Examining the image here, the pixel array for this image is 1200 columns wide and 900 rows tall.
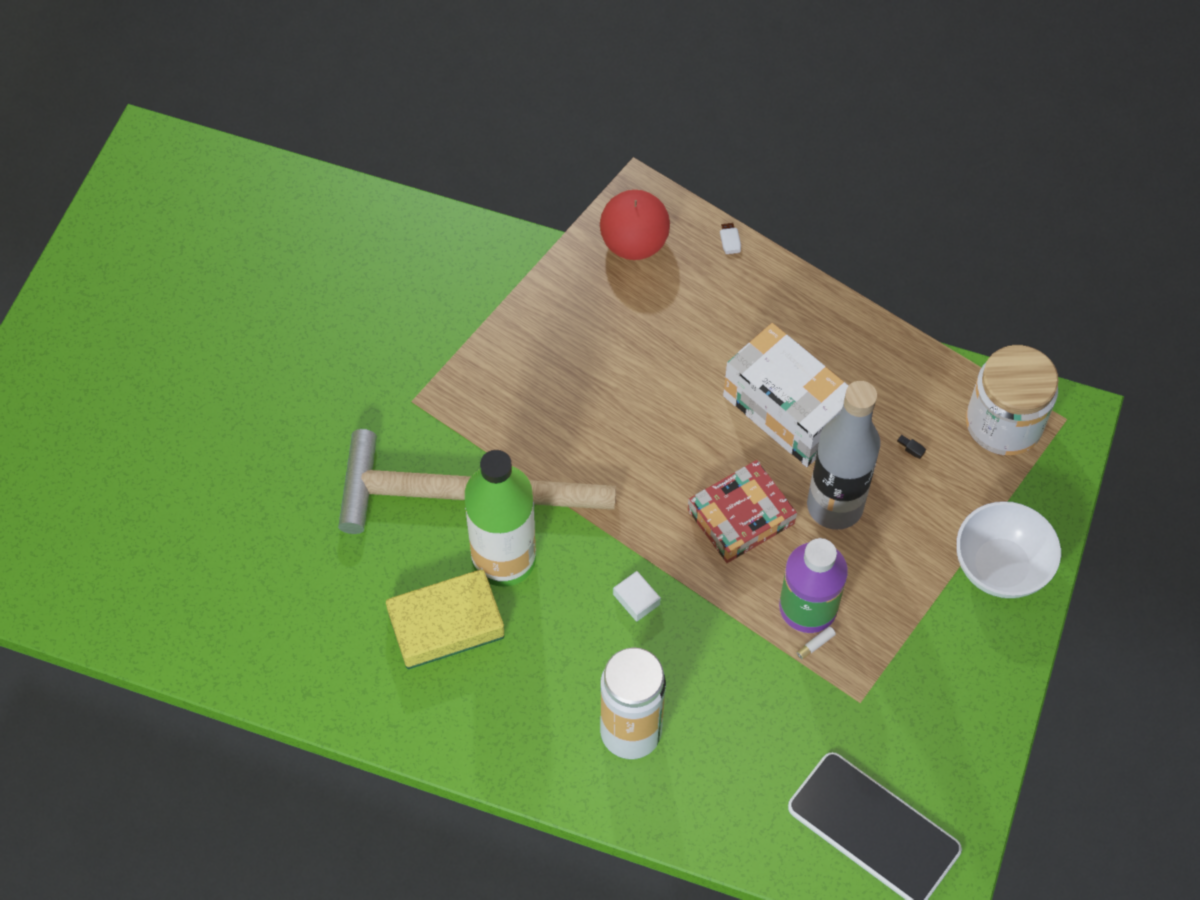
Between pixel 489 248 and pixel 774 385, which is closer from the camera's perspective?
pixel 774 385

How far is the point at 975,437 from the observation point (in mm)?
2171

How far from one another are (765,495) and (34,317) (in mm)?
829

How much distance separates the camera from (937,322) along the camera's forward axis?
3019mm

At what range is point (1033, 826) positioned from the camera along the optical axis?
2654 mm

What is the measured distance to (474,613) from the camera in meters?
2.050

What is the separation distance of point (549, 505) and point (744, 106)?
1259 millimetres

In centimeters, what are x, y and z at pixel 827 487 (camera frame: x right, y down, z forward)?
(22.9, 3.8, 206.0)

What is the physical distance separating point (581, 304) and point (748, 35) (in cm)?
115.9

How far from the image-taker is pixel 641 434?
218.5cm

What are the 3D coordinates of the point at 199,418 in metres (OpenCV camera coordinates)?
(-0.430, -0.034, 2.193)

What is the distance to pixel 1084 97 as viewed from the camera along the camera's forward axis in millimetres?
3218

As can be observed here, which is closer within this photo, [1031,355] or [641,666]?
[641,666]

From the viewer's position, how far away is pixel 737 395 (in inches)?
85.77

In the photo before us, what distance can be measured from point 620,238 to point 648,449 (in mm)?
242

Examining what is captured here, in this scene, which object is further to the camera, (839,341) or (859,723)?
(839,341)

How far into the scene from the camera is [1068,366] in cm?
298.4
